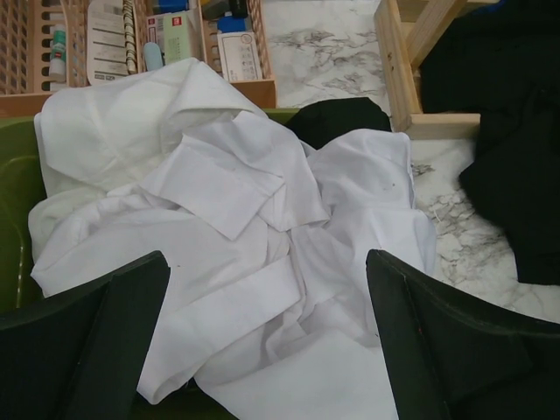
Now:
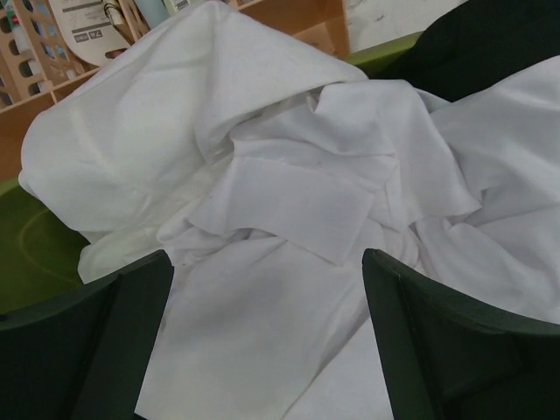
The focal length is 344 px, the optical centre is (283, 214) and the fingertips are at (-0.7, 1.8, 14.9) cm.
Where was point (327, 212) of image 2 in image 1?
[231, 202]
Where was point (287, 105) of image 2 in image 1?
[220, 120]
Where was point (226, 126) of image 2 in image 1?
[181, 120]
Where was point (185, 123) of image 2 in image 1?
[158, 114]
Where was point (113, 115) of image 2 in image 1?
[116, 96]
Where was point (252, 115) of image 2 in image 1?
[198, 123]
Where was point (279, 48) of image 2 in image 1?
[222, 85]
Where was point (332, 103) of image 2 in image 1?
[245, 122]
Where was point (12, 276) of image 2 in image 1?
out of view
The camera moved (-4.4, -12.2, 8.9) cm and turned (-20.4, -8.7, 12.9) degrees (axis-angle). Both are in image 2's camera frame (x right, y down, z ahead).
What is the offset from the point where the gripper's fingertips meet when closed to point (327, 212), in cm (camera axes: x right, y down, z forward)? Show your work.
Match in image 1: (231, 202)
Lens distortion: small
Without the rotation = (231, 202) rotated by (20.4, 8.7, -12.9) degrees = (266, 81)
Parallax in y = 81 - 212 = -131 px
Pixels from centre = 81 - 214 = -133 px
Depth = (focal length * move down - pixels from centre * move ahead) / parallax = (344 * (-12.2) - (-133) * 8.9) / (-131) = (-4196.8 - (-1183.7)) / (-131) = -3013.1 / (-131) = 23.0 cm
Right of the camera = (x - centre x) * depth / focal length = (327 - 283) * 23.0 / 344 = 2.9 cm
Down from the camera = (y - centre y) * depth / focal length = (212 - 214) * 23.0 / 344 = -0.1 cm
From the fingertips = (right, down, depth) - fingertips = (2.9, -0.1, 23.0) - (-0.7, 1.8, 14.9) = (3.6, -1.9, 8.1) cm
Between the fingers? no
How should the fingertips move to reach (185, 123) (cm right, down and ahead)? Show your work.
Match in image 1: (158, 114)
Lens distortion: small
Without the rotation = (158, 114) rotated by (20.4, 8.7, -12.9) degrees = (163, 1)
Parallax in y = 1 - 123 = -122 px
Pixels from centre = 1 - 214 = -213 px
Depth = (focal length * move down - pixels from centre * move ahead) / parallax = (344 * (-12.2) - (-213) * 8.9) / (-122) = (-4196.8 - (-1895.7)) / (-122) = -2301.1 / (-122) = 18.9 cm
Right of the camera = (x - centre x) * depth / focal length = (185 - 283) * 18.9 / 344 = -5.4 cm
Down from the camera = (y - centre y) * depth / focal length = (123 - 214) * 18.9 / 344 = -5.0 cm
From the fingertips = (right, down, depth) - fingertips = (-5.4, -5.0, 18.9) - (-0.7, 1.8, 14.9) = (-4.7, -6.8, 4.0) cm
Between the fingers? no
